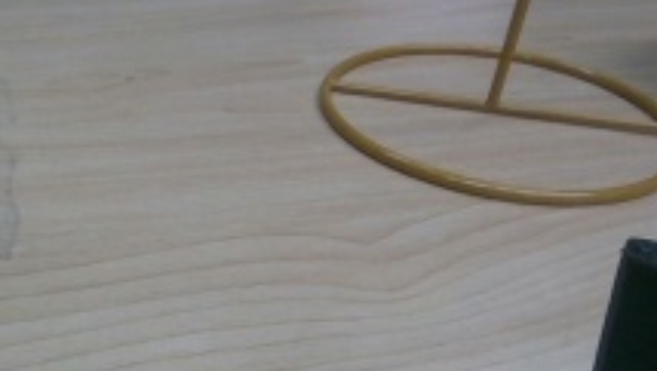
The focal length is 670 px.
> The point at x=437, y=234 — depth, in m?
0.242
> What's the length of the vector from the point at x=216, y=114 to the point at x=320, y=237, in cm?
10.2
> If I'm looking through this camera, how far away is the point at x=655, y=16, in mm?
497
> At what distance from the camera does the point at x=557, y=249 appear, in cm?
24.2
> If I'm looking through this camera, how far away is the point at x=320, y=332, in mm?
192
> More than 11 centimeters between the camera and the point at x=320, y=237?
Yes.
